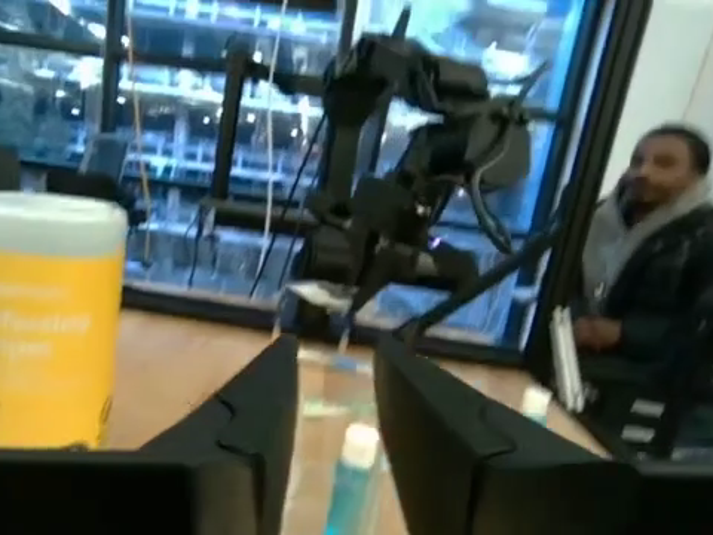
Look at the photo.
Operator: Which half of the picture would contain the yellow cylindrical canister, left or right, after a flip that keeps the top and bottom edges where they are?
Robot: right
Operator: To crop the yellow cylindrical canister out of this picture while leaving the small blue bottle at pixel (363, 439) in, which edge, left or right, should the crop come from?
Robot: left
